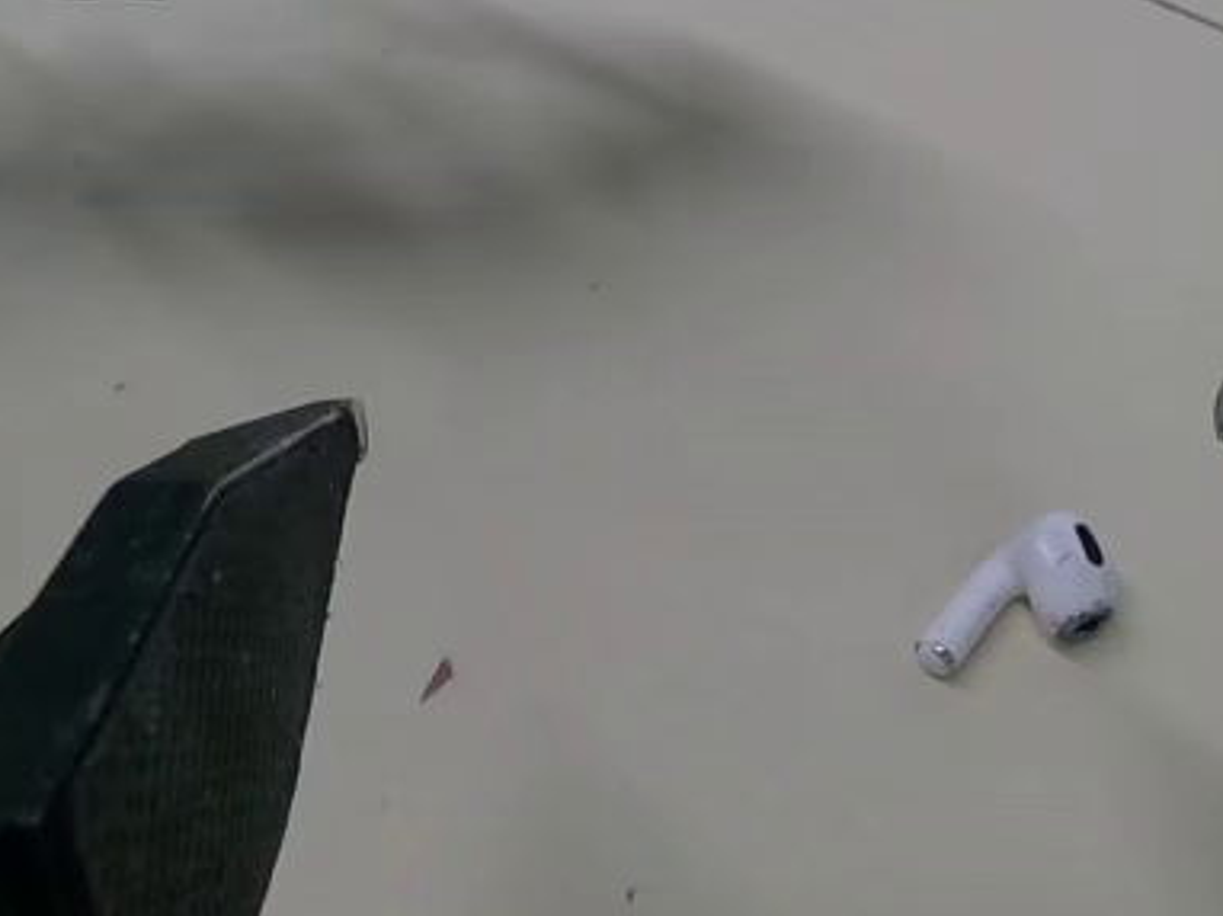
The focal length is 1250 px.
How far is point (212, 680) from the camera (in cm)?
7.2
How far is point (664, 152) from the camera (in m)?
0.27
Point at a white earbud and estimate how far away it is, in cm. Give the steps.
Pixel: (1054, 562)
Edges: (917, 651), (1103, 558)
Size in pixels = √((1103 - 917)² + (651 - 558)²) = 208 px
True size ≈ 3.0 cm
Depth = focal length × true size / size in pixels = 1250 × 3.0 / 208 = 18.0 cm
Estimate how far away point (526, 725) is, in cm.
16.5
